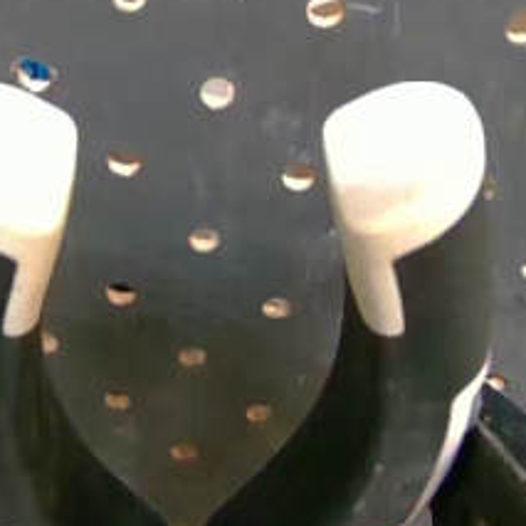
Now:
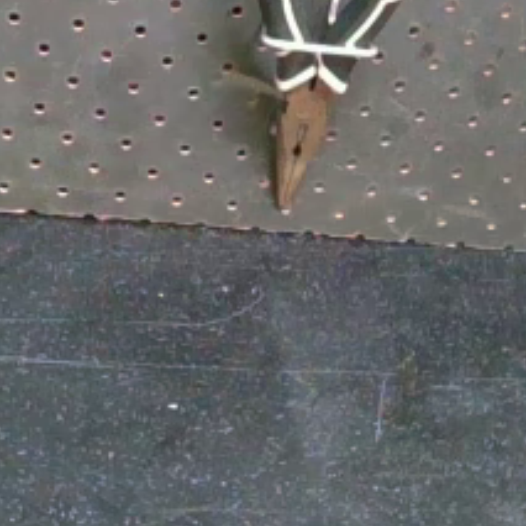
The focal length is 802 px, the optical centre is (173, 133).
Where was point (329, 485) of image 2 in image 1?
out of view
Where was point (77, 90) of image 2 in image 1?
out of view
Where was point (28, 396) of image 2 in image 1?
out of view
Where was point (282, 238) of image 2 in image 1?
out of view
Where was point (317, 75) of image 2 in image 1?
out of view
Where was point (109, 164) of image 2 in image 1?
out of view
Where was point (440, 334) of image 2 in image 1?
out of view
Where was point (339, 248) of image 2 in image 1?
out of view
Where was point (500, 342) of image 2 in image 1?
out of view
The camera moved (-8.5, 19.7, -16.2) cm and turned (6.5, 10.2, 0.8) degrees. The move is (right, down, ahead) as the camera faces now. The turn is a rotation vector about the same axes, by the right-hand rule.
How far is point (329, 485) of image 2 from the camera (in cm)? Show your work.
Match in image 1: out of view, so can't triangulate
Estimated depth ≈ 27.5 cm
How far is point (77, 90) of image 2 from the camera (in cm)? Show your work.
Match in image 1: out of view, so can't triangulate
Estimated depth ≈ 35.0 cm
